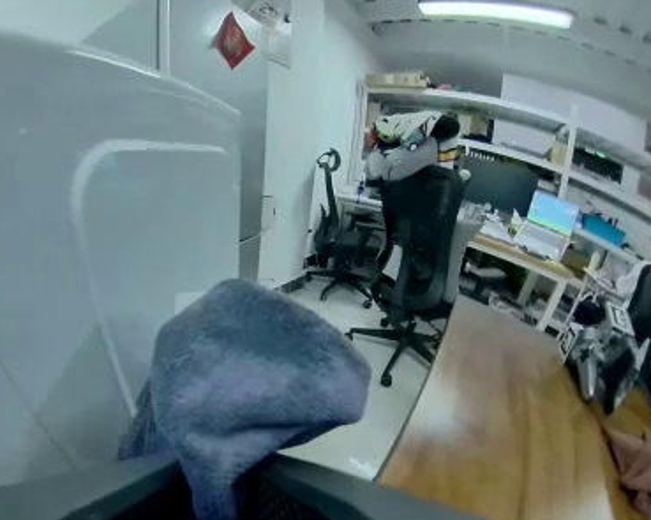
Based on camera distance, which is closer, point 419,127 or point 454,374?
point 454,374

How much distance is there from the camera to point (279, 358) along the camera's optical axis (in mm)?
76

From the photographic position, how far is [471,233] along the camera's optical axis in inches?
47.19

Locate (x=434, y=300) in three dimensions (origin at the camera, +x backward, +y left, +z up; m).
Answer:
(-1.257, -0.505, -0.169)

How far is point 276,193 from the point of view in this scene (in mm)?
1723

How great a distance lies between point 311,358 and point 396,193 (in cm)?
134.7

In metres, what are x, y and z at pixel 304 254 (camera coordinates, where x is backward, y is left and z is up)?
(-2.349, 0.177, 0.048)

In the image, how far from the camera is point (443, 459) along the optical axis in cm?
24.2

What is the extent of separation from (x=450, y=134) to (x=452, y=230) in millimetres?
385

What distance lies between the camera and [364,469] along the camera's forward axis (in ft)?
3.079

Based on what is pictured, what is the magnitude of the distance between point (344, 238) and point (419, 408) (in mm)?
1833

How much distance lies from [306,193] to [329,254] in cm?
51.1

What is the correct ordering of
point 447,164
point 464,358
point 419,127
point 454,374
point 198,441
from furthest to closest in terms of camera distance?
point 447,164, point 419,127, point 464,358, point 454,374, point 198,441

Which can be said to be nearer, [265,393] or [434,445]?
[265,393]

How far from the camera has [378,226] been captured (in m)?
1.998

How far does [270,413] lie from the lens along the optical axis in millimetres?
67

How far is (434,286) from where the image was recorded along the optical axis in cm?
126.1

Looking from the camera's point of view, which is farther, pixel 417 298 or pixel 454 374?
pixel 417 298

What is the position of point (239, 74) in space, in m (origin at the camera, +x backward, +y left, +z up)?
(-0.819, 0.241, 0.640)

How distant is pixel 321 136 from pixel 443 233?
141.6 centimetres

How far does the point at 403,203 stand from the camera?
1329 millimetres

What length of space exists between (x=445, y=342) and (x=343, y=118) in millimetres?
2665

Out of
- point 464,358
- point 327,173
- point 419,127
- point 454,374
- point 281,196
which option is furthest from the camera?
point 327,173
